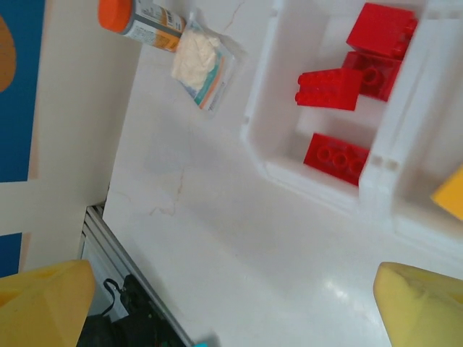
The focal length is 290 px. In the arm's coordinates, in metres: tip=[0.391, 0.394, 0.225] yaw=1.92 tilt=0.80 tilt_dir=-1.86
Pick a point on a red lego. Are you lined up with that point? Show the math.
Red lego: at (331, 155)
Spot straight below the gripper: (366, 214)
Offset right in the picture ≈ -0.036 m
Offset up in the picture ≈ 0.046 m
Picture right, in the arm's axes = (cos(yaw), sin(yaw)) = (cos(1.92), sin(1.92)) = (-0.342, 0.940)
Picture up, in the arm's axes = (-sin(yaw), cos(yaw)) = (-0.940, -0.342)
Move = offset right × picture right + offset up × picture up = -0.036 × (-0.342, 0.940) + 0.046 × (-0.940, -0.342) = (-0.031, -0.050) m
Goal = tip + move = (0.391, 0.394) + (-0.031, -0.050) = (0.360, 0.344) m
Distance to move = √((-0.031)² + (-0.050)²) = 0.059 m
Lined up (within 0.02 m)? 0.059 ≥ 0.02, so no
